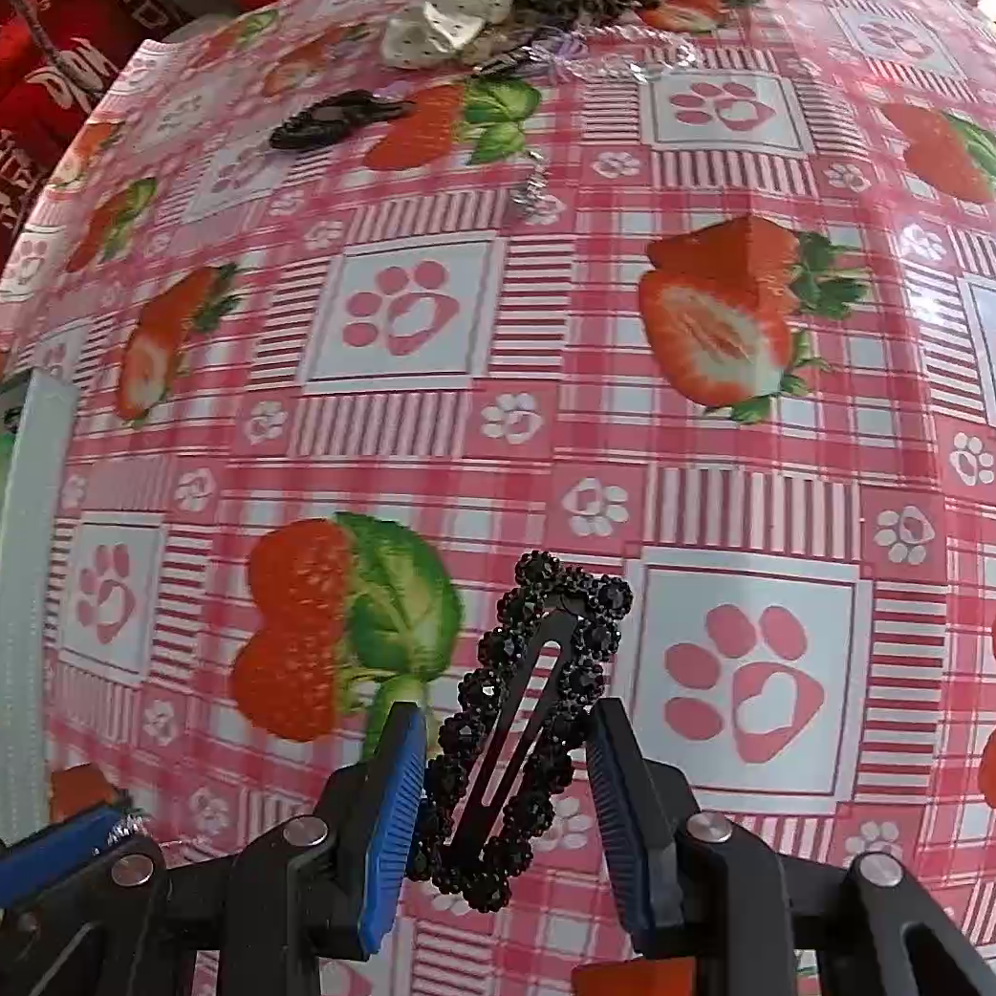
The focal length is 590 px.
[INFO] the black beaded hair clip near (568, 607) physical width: 1.0 inches
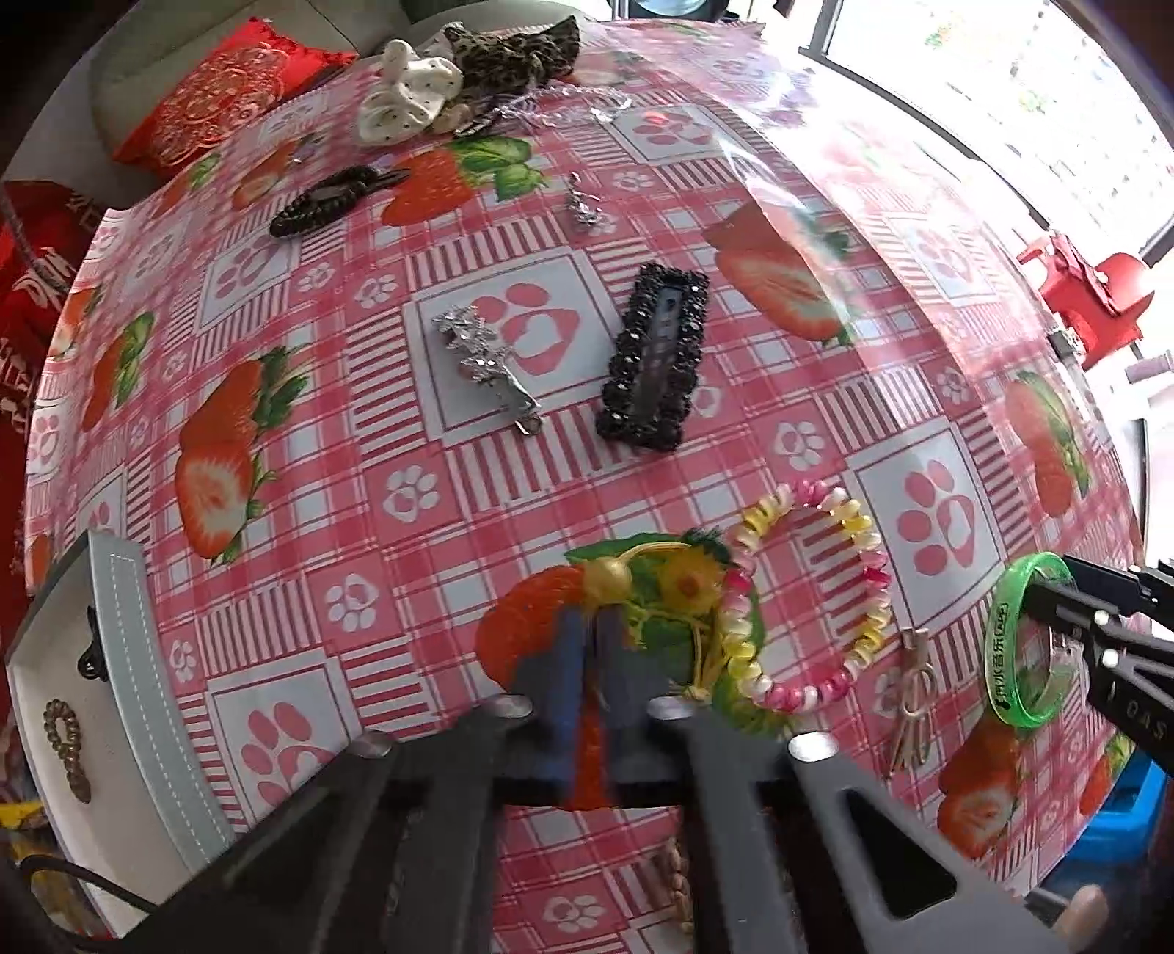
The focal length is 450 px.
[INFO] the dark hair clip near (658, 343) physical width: 1.1 inches
